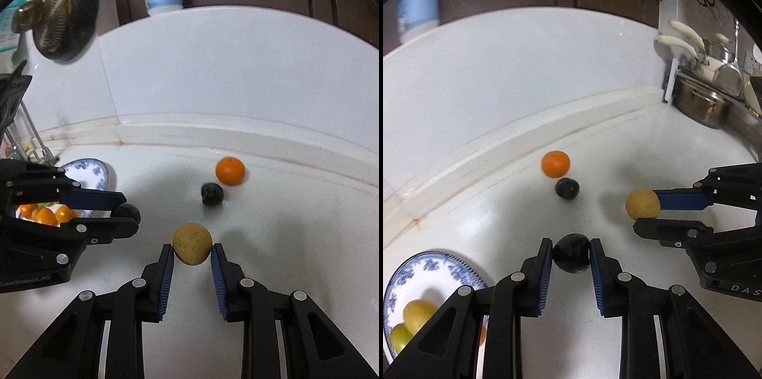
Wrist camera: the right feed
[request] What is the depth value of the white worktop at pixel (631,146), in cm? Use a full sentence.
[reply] In this image, the depth of the white worktop at pixel (631,146) is roughly 31.8 cm.
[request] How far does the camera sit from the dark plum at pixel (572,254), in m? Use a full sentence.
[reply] The camera sees the dark plum at pixel (572,254) at a depth of 0.115 m.
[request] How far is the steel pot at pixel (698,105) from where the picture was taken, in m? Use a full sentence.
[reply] The distance between the lens and the steel pot at pixel (698,105) is 0.384 m.
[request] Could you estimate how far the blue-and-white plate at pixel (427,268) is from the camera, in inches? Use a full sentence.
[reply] The blue-and-white plate at pixel (427,268) appears at a camera distance of 6.1 in.
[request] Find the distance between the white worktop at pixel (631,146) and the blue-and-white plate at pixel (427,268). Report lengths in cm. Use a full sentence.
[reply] In the real scene, the white worktop at pixel (631,146) and the blue-and-white plate at pixel (427,268) are separated by 38.2 cm, point to point.
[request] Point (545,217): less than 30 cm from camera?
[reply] Yep.
